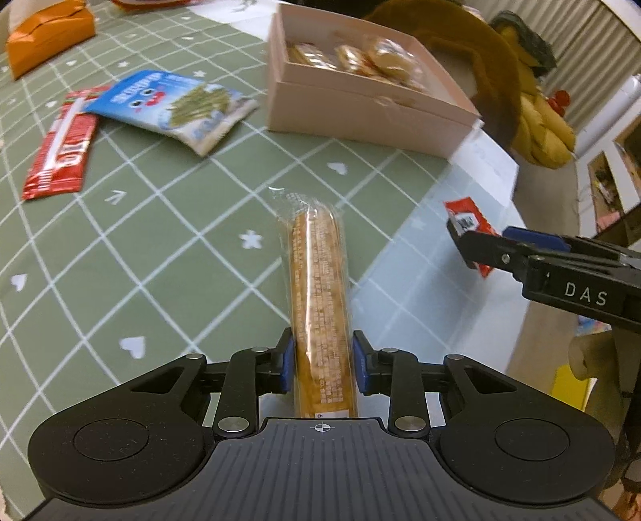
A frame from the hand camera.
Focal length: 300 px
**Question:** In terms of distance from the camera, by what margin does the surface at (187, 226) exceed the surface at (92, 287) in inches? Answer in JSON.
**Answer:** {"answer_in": 1.4}

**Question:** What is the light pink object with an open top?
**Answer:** It is a box with wrapped items inside.

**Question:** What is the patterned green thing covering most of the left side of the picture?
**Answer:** Tablecloth

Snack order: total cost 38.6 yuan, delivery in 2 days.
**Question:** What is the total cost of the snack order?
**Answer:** 38.6 yuan

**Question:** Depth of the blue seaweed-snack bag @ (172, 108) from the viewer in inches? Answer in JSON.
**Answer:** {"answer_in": 7.7}

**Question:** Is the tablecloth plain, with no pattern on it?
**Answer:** No, it has a pattern of crossing lines and small shapes.

